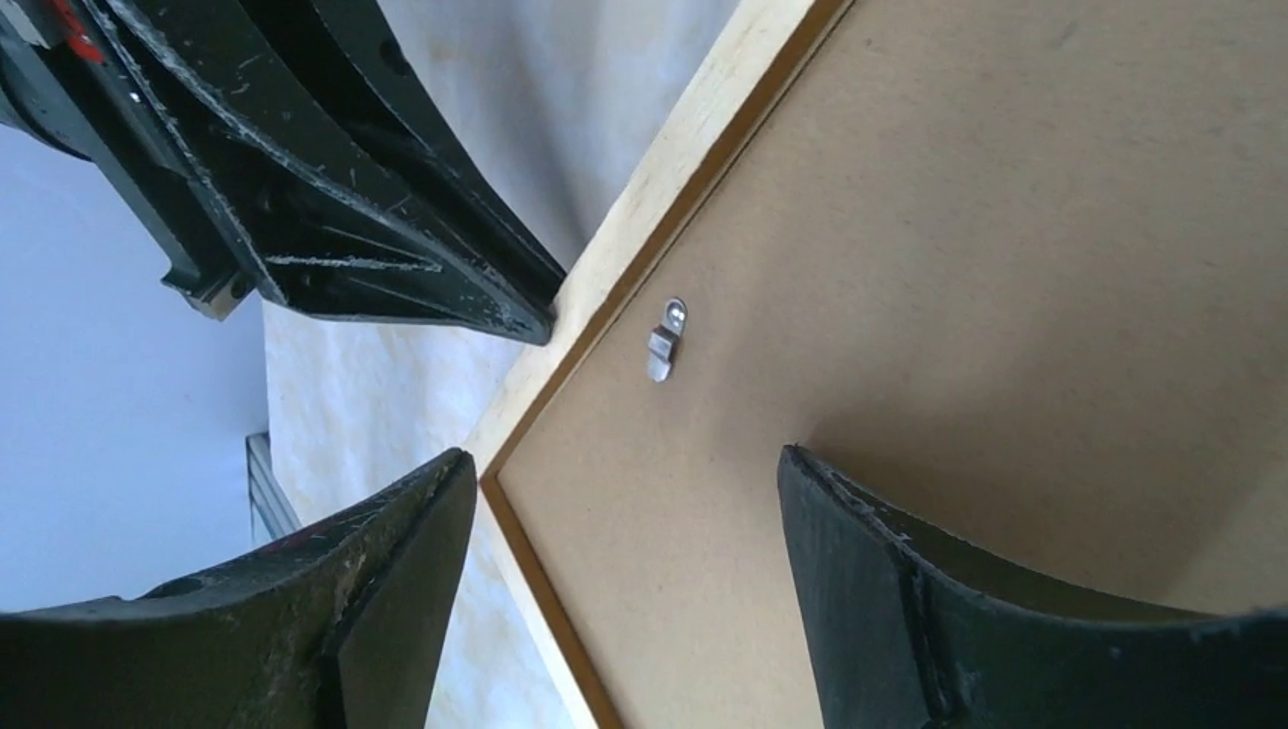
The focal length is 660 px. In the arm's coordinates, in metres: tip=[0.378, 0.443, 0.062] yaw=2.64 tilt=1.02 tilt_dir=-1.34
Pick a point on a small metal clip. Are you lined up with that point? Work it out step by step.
Small metal clip: at (664, 340)
Going straight down, the gripper lands at: (711, 435)
Gap right in the image ≈ -0.013 m
Gap up in the image ≈ 0.024 m
Image right, in the arm's axes = (cos(yaw), sin(yaw)) = (cos(2.64), sin(2.64)) = (-0.877, 0.481)
Image up, in the arm's axes = (-sin(yaw), cos(yaw)) = (-0.481, -0.877)
Move = gap right × image right + gap up × image up = -0.013 × (-0.877, 0.481) + 0.024 × (-0.481, -0.877) = (0.000, -0.027) m
Target = tip + move = (0.378, 0.443) + (0.000, -0.027) = (0.378, 0.416) m
Distance to move = √(0.000² + (-0.027)²) = 0.027 m
Lined up (within 0.02 m)? 0.027 ≥ 0.02, so no
